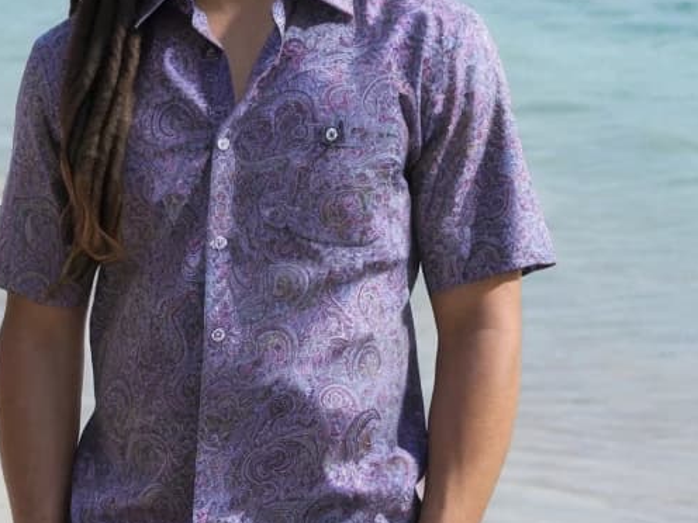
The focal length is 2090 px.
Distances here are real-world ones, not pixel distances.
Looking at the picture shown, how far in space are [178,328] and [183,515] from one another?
174 mm

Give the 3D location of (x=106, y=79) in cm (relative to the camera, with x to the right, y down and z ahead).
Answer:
(-23, -17, 196)

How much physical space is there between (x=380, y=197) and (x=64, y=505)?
0.46 m

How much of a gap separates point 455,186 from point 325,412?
248 mm

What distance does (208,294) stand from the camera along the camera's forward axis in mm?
1925

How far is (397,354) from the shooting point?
6.52ft

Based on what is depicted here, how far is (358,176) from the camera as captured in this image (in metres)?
1.91

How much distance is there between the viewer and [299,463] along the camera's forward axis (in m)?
1.93

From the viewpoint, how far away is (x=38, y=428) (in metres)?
2.08

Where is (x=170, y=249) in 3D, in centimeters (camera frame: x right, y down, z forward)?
(-17, -1, 196)

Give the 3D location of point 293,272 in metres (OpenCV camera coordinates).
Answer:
(-0.05, 0.01, 1.92)

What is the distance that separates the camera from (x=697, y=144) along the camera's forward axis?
14031 mm

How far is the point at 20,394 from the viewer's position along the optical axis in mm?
2110

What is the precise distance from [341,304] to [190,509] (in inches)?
9.4

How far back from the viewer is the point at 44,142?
204 cm

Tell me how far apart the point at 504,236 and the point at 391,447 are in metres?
0.23

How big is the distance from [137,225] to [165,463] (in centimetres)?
22

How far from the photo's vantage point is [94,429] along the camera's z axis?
2.06m
